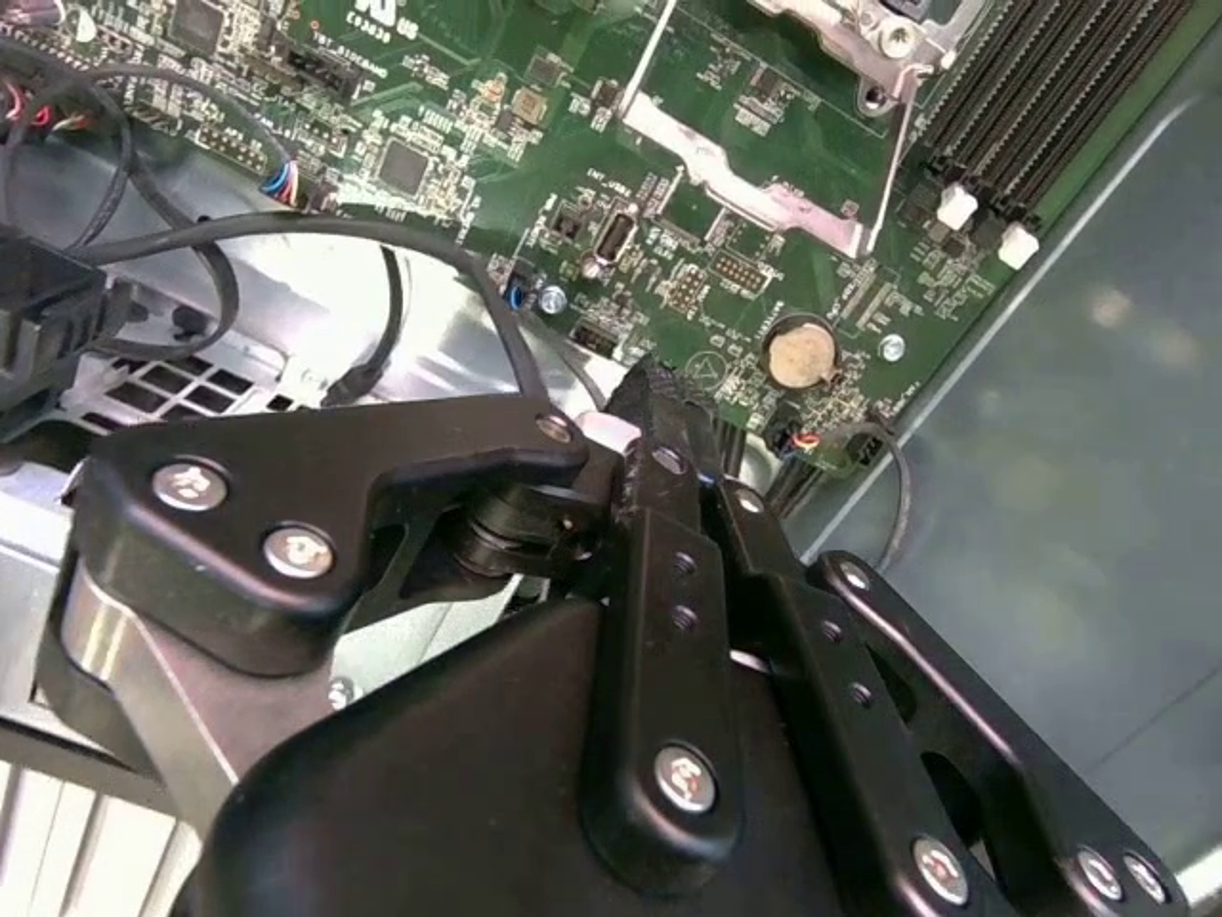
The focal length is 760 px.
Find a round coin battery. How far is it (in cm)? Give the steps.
Location: (800, 350)
Edge pixels: (763, 366), (835, 337)
Size in the image = √((835 − 763)² + (366 − 337)²) = 78 px
Actual size ≈ 2.2 cm
Distance = focal length × actual size ÷ size in the image = 760 × 2.2 ÷ 78 = 21.4 cm
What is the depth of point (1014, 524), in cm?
17.5
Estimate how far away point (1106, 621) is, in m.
0.141
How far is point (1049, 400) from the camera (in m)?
0.183
